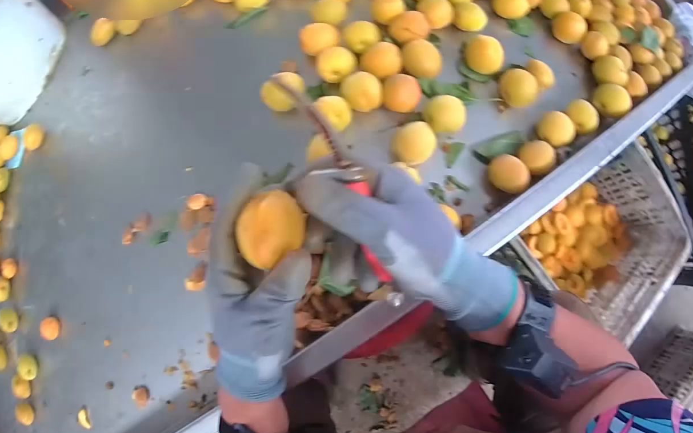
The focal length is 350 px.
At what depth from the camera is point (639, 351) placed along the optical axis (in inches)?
25.03

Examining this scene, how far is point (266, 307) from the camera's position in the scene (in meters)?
0.217

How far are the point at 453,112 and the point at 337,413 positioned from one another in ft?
2.179

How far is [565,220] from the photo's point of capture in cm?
61.6

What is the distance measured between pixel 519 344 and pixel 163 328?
38.0cm

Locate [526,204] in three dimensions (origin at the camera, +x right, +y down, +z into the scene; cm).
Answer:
(17.9, -1.6, 31.9)

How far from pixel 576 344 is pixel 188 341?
0.397 metres

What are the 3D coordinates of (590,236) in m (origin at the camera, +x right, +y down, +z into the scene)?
(0.507, 0.026, 0.607)

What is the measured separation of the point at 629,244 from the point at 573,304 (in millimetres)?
530

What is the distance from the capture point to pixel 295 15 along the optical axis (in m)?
0.451

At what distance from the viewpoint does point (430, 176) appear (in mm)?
381

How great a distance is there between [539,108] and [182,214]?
46.3cm

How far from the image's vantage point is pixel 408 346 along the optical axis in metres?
0.719

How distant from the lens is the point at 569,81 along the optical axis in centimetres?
38.9

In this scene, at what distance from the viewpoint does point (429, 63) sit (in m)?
0.372

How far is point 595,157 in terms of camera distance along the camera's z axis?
0.316m

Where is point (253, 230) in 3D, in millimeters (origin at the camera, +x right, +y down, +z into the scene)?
(-59, 8, 216)

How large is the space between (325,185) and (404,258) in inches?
2.41
